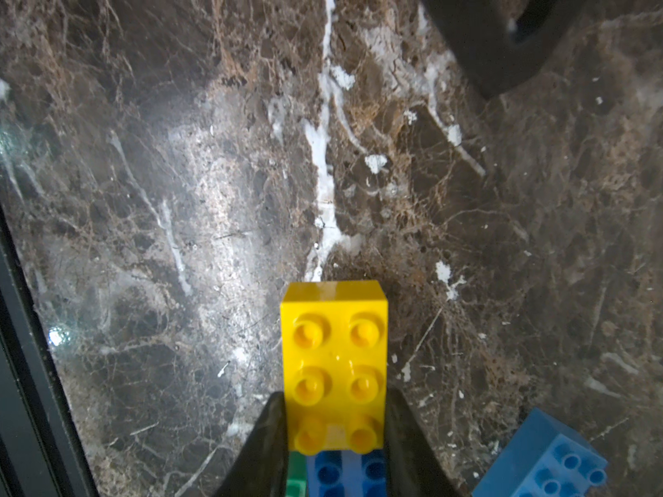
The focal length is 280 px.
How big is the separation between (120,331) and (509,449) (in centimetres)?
22.7

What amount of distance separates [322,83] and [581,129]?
0.127 meters

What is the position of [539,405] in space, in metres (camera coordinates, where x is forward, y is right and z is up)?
(0.158, 0.119, -0.084)

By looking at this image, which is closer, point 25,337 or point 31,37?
point 31,37

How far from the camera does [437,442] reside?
0.162 meters

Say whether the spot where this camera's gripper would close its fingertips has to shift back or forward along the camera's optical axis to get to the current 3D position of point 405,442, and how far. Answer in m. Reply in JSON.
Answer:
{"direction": "back", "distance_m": 0.024}

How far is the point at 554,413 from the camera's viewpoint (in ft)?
0.520

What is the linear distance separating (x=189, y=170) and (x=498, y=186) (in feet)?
0.502

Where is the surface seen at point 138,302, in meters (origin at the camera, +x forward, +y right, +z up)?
(0.150, -0.103, -0.027)

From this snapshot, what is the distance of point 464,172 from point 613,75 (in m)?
0.079

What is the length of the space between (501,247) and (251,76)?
0.478 feet

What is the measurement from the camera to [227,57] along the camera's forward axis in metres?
0.129

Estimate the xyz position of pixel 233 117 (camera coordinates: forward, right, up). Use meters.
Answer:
(0.134, -0.047, 0.058)

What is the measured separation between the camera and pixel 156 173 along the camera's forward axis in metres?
0.139

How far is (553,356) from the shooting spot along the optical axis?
153 mm

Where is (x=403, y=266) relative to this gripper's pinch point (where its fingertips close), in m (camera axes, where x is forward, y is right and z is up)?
(0.050, 0.036, 0.042)

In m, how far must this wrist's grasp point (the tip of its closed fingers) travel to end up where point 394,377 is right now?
0.070

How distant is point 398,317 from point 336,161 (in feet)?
0.269

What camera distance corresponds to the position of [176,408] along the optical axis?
0.523 ft

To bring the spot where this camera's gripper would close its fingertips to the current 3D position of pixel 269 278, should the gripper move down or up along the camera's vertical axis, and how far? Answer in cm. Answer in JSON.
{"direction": "up", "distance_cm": 3.6}

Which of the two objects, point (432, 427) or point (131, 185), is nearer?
point (131, 185)

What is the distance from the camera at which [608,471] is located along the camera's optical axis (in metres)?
0.165

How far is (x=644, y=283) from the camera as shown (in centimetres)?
14.5

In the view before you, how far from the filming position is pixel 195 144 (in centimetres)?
13.6
